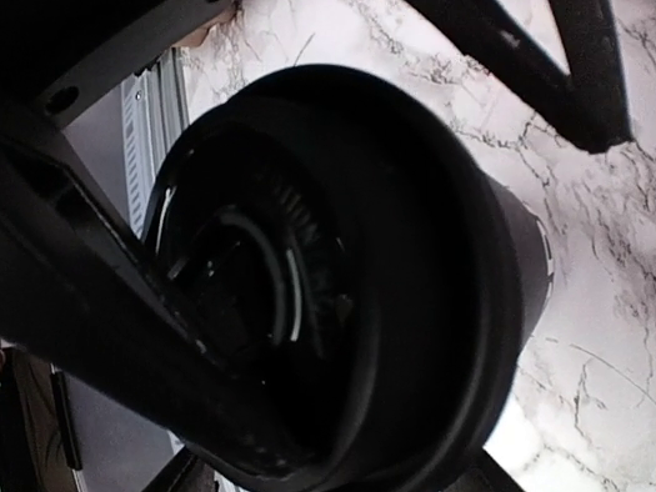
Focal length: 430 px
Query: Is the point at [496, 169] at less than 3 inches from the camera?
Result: no
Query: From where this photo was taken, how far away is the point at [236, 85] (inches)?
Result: 11.2 inches
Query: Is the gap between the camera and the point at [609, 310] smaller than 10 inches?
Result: yes
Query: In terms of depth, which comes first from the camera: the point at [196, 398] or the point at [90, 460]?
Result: the point at [196, 398]
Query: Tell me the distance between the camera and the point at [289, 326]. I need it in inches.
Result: 2.4 inches
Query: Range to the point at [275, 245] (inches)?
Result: 2.5 inches
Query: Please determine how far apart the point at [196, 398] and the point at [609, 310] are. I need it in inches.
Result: 5.8 inches
